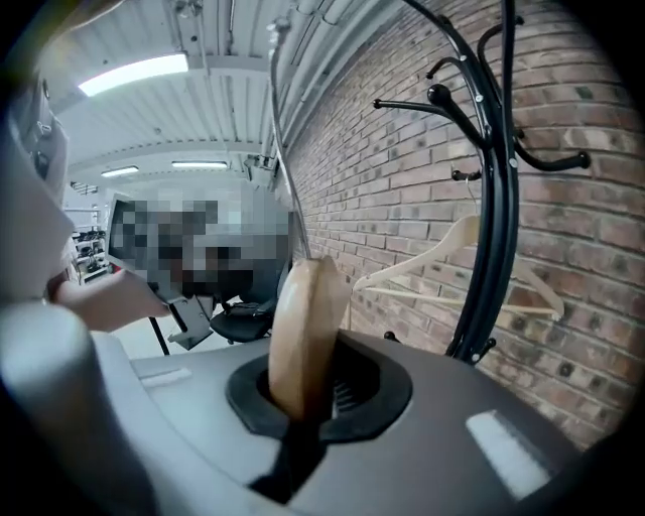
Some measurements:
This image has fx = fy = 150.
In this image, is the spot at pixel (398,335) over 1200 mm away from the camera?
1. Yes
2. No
2.
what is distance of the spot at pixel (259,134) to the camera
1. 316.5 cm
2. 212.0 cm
2.
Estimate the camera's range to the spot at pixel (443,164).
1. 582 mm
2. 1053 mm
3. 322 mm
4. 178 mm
3.
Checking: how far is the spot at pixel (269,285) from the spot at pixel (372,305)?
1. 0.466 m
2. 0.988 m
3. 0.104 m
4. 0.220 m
2.
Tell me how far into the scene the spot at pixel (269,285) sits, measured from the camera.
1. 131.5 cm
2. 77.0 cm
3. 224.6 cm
1.
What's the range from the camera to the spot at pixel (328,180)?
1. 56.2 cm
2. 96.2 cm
2.
